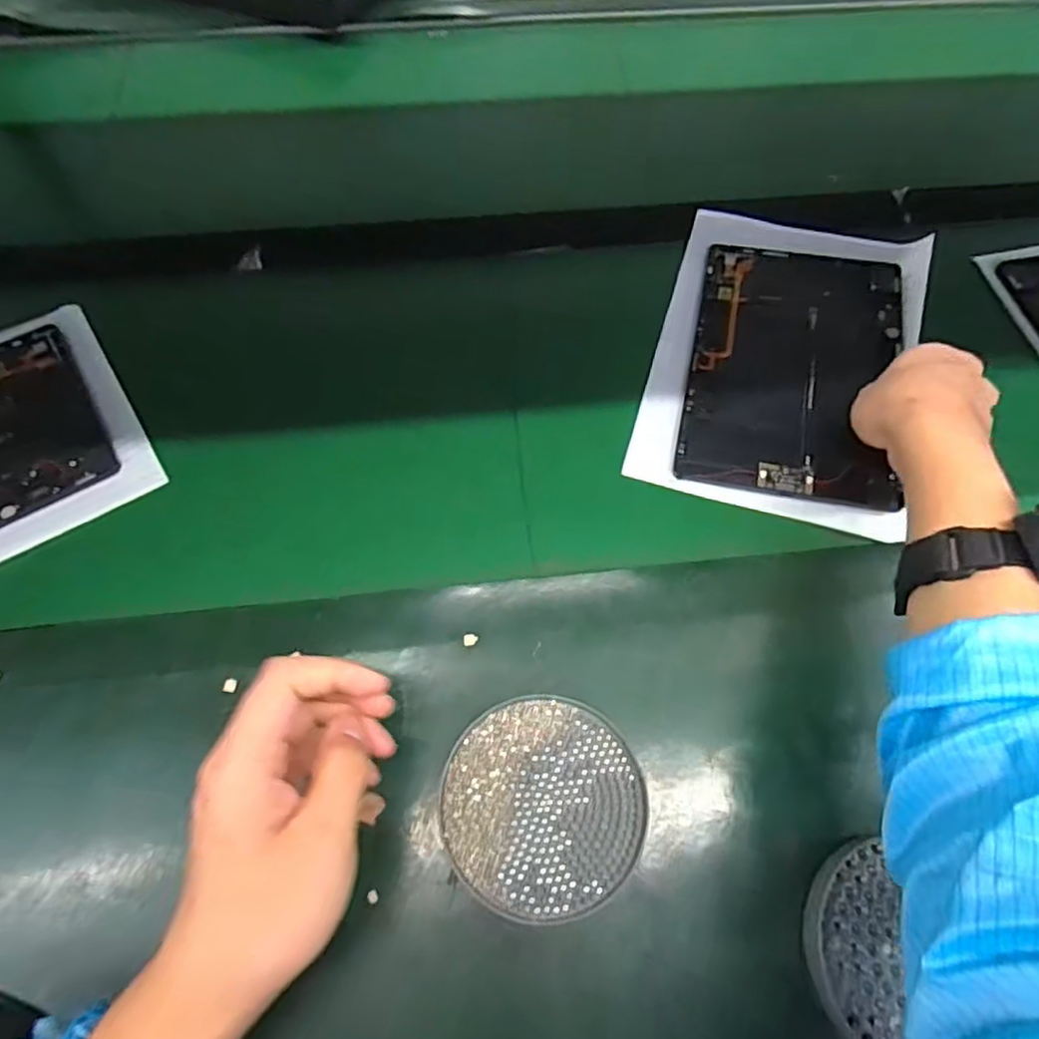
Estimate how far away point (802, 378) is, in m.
0.515
